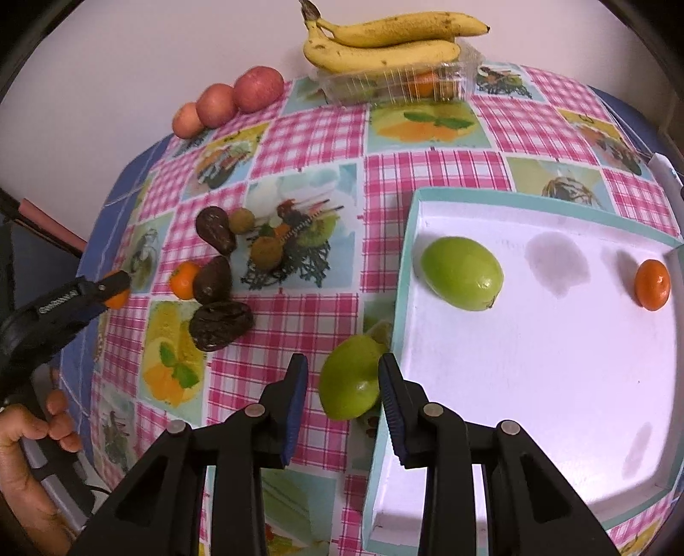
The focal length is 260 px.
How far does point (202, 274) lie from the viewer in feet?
0.644

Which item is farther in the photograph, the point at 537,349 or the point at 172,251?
the point at 172,251

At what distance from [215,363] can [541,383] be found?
0.802 feet

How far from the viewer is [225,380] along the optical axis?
0.189 metres

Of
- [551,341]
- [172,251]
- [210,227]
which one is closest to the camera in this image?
[551,341]

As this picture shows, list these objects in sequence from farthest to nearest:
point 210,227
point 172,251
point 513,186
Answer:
point 172,251 → point 210,227 → point 513,186

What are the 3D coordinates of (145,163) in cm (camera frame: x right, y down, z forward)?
(-44.6, -29.8, 42.0)

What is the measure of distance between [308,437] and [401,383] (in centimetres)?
10.4

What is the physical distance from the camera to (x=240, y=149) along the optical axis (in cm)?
27.9

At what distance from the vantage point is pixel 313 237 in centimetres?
20.6

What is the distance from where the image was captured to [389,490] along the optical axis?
13.0 centimetres

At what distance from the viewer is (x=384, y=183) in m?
0.200

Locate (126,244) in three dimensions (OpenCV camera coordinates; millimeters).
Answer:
(-349, -80, 318)

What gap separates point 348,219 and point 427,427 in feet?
0.547

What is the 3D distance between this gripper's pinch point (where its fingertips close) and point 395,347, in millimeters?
29

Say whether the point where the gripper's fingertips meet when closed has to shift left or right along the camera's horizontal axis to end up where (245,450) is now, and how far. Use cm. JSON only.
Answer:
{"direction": "left", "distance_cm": 2.7}

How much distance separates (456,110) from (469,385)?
0.259 m

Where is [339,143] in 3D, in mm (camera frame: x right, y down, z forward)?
(-1, -147, 225)

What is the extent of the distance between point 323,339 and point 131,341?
256mm

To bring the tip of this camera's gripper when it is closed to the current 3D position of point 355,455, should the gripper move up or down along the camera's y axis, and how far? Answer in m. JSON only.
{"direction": "down", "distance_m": 0.068}

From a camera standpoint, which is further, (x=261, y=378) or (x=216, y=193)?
(x=216, y=193)

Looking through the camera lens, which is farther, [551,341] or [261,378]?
[261,378]

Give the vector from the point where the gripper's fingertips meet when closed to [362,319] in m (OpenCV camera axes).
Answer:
(0.013, -0.020, 0.045)

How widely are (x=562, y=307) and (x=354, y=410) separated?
15.3 cm

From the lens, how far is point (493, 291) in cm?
12.4

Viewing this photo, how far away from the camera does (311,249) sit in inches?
8.01

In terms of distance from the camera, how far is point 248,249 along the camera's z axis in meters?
0.224
